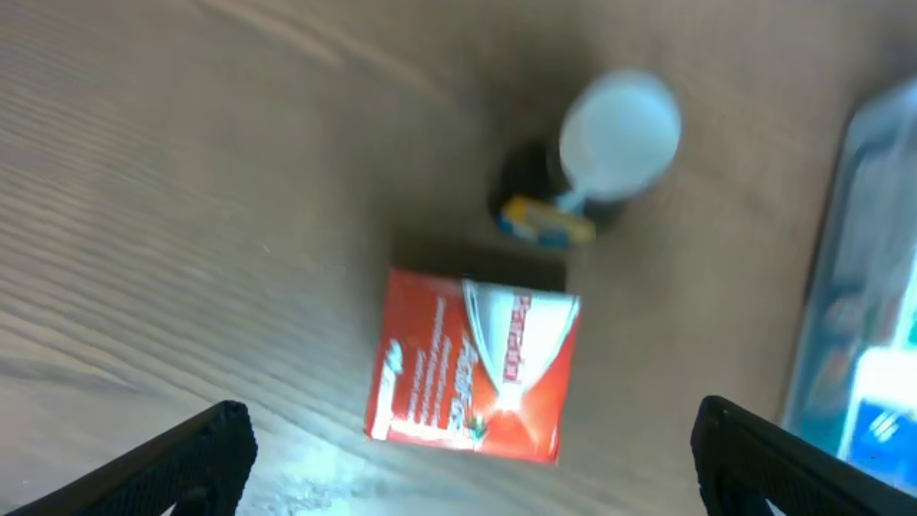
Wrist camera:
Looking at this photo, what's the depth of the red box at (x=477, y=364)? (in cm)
I'd estimate 19.5 centimeters.
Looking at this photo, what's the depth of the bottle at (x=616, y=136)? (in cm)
I'd estimate 13.0 centimeters.
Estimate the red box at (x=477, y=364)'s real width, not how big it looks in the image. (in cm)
My estimate is 8.2 centimeters.
